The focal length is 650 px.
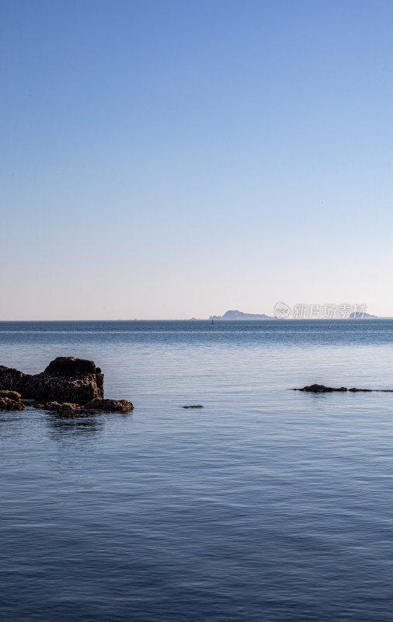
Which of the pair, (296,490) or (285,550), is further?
(296,490)

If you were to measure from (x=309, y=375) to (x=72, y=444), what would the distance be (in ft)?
121

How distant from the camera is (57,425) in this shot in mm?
32375

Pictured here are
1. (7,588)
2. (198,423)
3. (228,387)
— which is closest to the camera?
(7,588)

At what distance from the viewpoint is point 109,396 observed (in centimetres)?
4422

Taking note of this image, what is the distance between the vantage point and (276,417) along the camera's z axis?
112ft

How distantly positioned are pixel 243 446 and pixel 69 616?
50.5 ft

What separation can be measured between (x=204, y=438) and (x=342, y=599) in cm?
1633

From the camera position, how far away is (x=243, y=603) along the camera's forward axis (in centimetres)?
1162

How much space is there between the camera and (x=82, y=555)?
14.0 metres

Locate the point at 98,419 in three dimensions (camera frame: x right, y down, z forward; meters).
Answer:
(-5.23, 5.76, 34.56)

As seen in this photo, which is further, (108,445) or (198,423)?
(198,423)

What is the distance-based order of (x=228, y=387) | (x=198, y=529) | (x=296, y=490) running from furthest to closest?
(x=228, y=387) > (x=296, y=490) > (x=198, y=529)

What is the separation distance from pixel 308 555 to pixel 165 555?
3.08 meters

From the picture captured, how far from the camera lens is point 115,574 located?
12938 millimetres

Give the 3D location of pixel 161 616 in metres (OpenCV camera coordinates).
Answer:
(-0.61, 5.24, 11.13)

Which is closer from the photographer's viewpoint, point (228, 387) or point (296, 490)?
point (296, 490)

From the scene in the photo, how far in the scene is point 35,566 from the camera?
13.4 m

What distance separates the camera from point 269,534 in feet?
50.0

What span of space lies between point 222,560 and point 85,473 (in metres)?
9.14

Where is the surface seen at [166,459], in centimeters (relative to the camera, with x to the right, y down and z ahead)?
(-108, 540, 2358)

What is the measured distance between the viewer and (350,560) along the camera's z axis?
13586 mm

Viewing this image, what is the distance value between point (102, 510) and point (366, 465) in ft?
32.5
